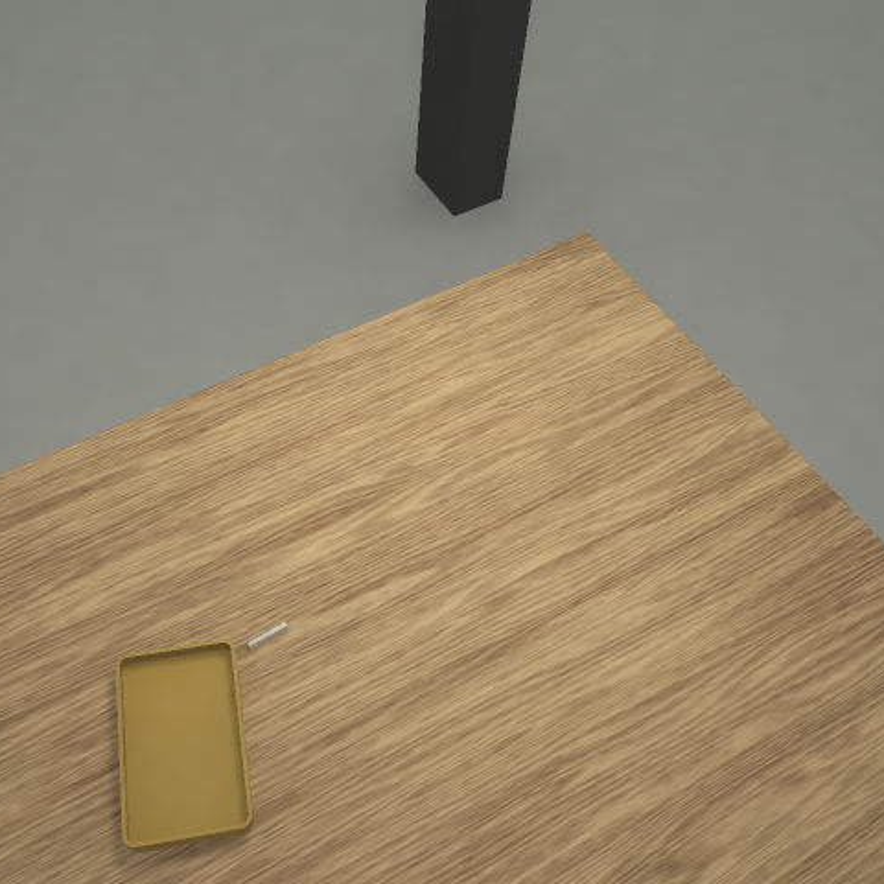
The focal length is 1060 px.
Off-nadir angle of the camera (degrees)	35°
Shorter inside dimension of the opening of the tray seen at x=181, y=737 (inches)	4 inches
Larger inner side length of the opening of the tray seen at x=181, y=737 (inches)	6 inches
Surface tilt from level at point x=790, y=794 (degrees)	0°
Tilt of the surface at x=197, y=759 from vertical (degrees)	90°
